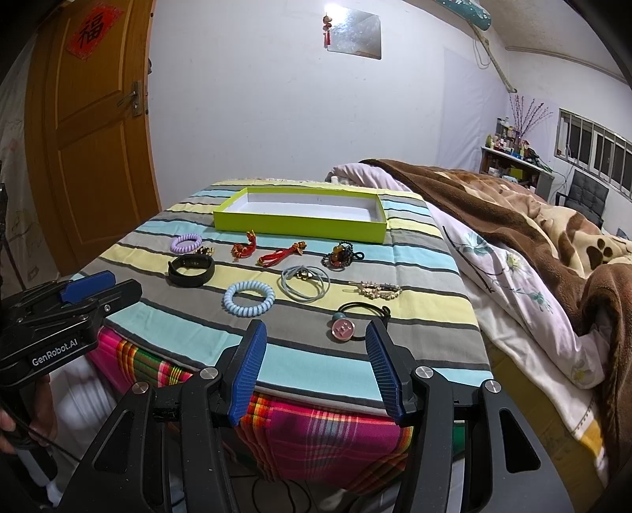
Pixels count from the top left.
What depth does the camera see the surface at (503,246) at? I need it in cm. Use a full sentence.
Relative to the camera, the surface at (503,246) sits at a depth of 45.6 cm.
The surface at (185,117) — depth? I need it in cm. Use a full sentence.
The surface at (185,117) sits 109.3 cm from the camera.
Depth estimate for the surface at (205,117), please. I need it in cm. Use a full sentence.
The image puts the surface at (205,117) at a depth of 113.2 cm.
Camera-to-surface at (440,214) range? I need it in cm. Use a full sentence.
The scene depth at the surface at (440,214) is 56.5 cm.
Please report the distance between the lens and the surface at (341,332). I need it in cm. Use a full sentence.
Along the camera's viewing axis, the surface at (341,332) is 20.8 cm out.
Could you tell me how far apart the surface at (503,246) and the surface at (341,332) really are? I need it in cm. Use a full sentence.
The surface at (503,246) and the surface at (341,332) are 51.0 cm apart.
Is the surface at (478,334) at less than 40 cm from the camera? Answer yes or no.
Yes.
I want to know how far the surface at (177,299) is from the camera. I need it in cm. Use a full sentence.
Measured from the camera, the surface at (177,299) is 24.3 cm away.
